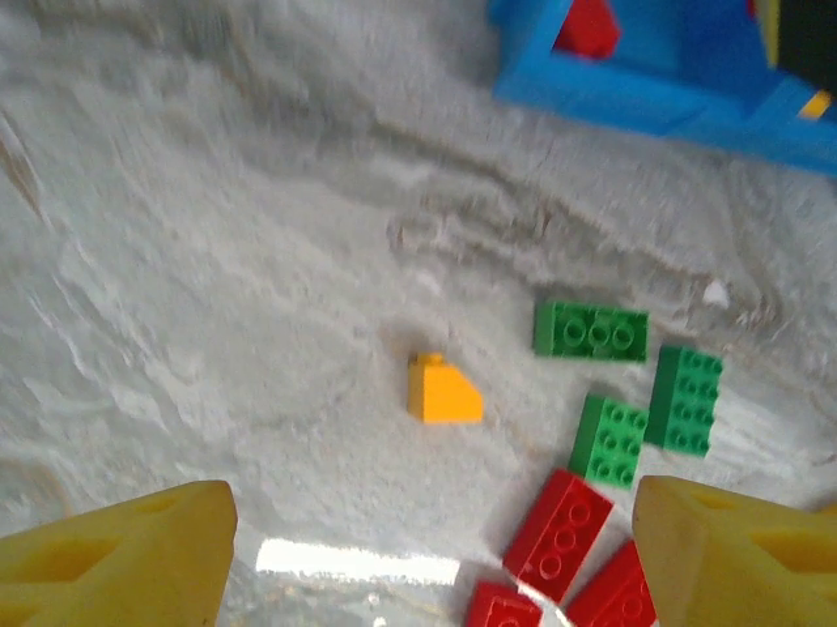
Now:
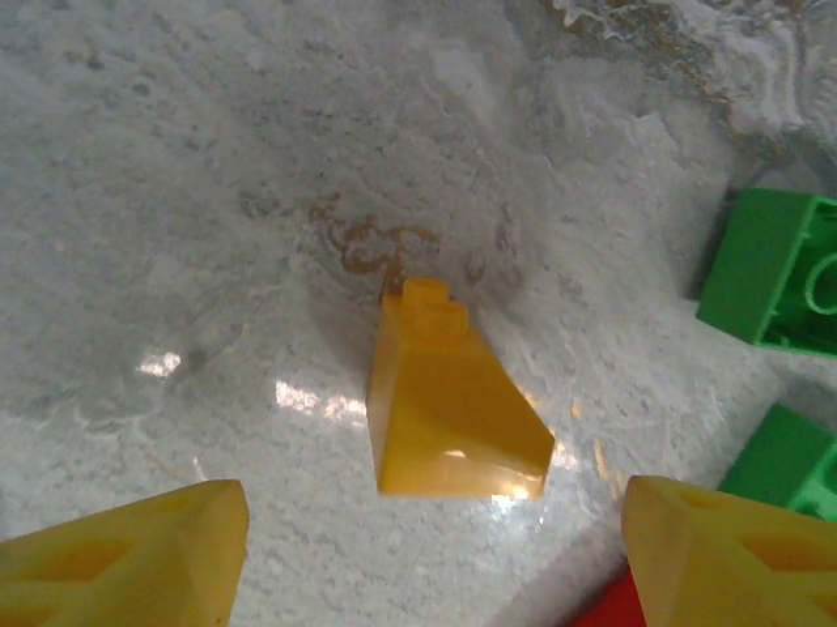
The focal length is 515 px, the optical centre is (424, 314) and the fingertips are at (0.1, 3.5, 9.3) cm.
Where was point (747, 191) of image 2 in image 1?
[539, 305]
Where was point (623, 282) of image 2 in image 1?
[503, 347]
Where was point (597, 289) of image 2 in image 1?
[492, 351]
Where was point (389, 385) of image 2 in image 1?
[421, 383]
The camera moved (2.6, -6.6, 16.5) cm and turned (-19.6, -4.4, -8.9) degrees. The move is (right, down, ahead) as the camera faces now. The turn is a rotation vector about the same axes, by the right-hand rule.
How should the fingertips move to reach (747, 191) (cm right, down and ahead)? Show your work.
In image 1: (539, 305)
Lens distortion: small
Corrected for the turn = (539, 305) rotated by (19.6, 4.4, 8.9) degrees = (605, 142)
Shift in x = 605 - 747 = -142 px
Pixels from centre = 605 - 424 = 181 px
Depth = (focal length * move right - pixels from centre * move ahead) / shift = (515 * 2.6 - 181 * 16.5) / (-142) = (1339 - 2986.5) / (-142) = -1647.5 / (-142) = 11.6 cm
Right of the camera = (x - centre x) * depth / focal length = (747 - 424) * 11.6 / 515 = 7.3 cm
Down from the camera = (y - centre y) * depth / focal length = (191 - 314) * 11.6 / 515 = -2.8 cm
Offset = (right, down, depth) - fingertips = (7.3, -2.8, 11.6) - (0.1, 3.5, 9.3) = (7.2, -6.3, 2.3) cm
Is that point where the fingertips would close? no
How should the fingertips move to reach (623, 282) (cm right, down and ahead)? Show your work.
In image 1: (503, 347)
Lens distortion: small
Corrected for the turn = (503, 347) rotated by (19.6, 4.4, 8.9) degrees = (555, 183)
Shift in y = 183 - 282 = -99 px
Pixels from centre = 183 - 314 = -131 px
Depth = (focal length * move down - pixels from centre * move ahead) / shift = (515 * (-6.6) - (-131) * 16.5) / (-99) = (-3399 - (-2161.5)) / (-99) = -1237.5 / (-99) = 12.5 cm
Right of the camera = (x - centre x) * depth / focal length = (623 - 424) * 12.5 / 515 = 4.8 cm
Down from the camera = (y - centre y) * depth / focal length = (282 - 314) * 12.5 / 515 = -0.8 cm
Offset = (right, down, depth) - fingertips = (4.8, -0.8, 12.5) - (0.1, 3.5, 9.3) = (4.7, -4.3, 3.2) cm
Is that point where the fingertips would close? no
